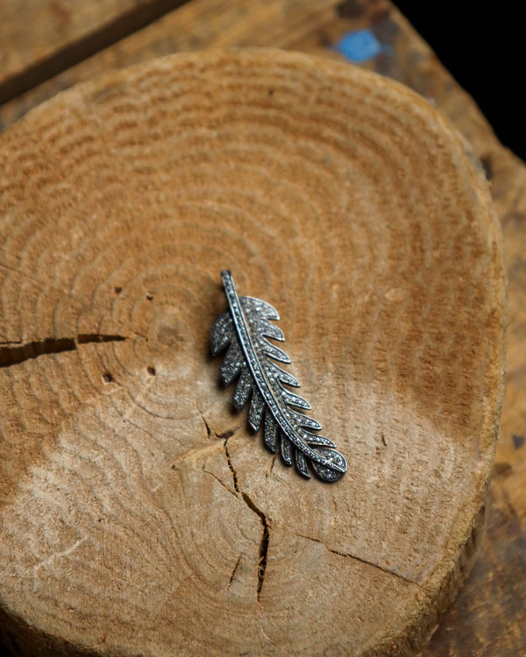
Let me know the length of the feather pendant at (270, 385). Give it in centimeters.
4.8 cm or so.
